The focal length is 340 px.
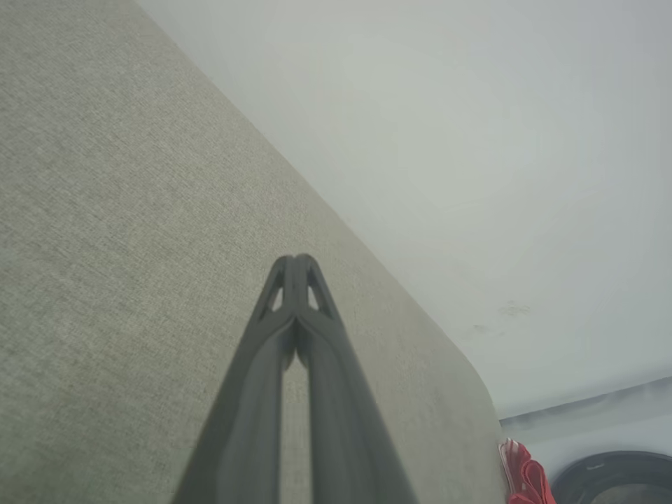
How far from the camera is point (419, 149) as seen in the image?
624 mm

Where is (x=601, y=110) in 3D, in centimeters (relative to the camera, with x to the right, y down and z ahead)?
(44.2, -23.5, 58.3)

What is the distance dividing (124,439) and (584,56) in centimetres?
72.4

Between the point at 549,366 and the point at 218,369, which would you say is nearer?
the point at 218,369

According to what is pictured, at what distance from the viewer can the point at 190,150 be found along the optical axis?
0.899ft

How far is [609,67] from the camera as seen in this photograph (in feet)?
1.78

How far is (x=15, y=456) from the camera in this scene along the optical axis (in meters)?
0.12

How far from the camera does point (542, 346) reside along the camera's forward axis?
0.95 meters

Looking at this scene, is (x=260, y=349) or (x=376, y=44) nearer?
(x=260, y=349)

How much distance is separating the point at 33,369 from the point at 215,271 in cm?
11.7

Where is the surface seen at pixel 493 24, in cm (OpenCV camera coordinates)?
(23.3, -33.6, 50.5)

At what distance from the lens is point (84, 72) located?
0.22m

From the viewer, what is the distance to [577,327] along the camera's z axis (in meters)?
0.90

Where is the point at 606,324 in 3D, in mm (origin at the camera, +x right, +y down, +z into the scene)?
(672, 180, 897)

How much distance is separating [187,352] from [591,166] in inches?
29.26

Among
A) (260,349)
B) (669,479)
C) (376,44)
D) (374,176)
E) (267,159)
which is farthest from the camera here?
(669,479)

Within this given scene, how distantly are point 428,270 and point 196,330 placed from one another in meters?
0.67

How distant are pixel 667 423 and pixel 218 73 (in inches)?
51.77

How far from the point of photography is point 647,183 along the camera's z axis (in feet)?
2.17

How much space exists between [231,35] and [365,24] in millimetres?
207

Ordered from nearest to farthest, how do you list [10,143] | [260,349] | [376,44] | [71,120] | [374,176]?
1. [260,349]
2. [10,143]
3. [71,120]
4. [376,44]
5. [374,176]

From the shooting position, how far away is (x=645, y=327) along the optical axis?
899 millimetres

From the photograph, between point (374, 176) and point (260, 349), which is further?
point (374, 176)
